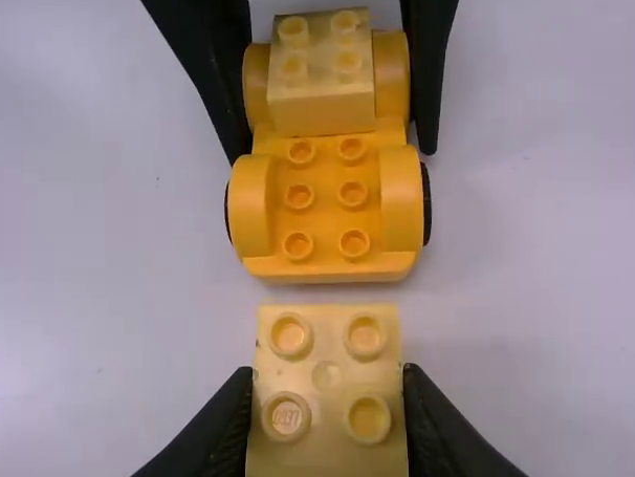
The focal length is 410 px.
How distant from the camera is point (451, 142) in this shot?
0.504 ft

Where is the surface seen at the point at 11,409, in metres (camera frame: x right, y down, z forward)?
(-0.101, 0.056, 0.135)

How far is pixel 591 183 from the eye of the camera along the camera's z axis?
5.51 inches

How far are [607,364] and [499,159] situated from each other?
0.075 m

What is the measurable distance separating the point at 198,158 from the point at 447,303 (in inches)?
4.31

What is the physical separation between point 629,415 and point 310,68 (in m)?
0.134

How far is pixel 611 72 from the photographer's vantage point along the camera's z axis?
0.514ft

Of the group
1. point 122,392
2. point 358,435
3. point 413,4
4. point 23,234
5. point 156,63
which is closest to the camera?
point 358,435

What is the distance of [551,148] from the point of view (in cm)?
14.7

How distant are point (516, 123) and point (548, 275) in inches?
2.37

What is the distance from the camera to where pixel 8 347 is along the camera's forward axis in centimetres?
14.4

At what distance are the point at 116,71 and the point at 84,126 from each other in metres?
0.032

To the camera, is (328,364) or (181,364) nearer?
(328,364)

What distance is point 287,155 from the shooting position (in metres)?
0.127

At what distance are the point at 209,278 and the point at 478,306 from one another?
90 millimetres

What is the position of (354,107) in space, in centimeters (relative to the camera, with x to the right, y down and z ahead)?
(1.1, -3.9, 12.2)

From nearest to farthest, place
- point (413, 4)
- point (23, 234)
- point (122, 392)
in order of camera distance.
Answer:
point (413, 4) < point (122, 392) < point (23, 234)

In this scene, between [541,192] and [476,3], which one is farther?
[476,3]

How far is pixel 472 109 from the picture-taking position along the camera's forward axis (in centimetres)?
15.8

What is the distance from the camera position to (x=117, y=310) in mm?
144

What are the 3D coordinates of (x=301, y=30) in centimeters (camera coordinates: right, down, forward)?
(-0.5, -6.4, 12.6)

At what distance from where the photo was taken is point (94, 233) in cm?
15.8

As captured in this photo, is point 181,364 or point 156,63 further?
point 156,63
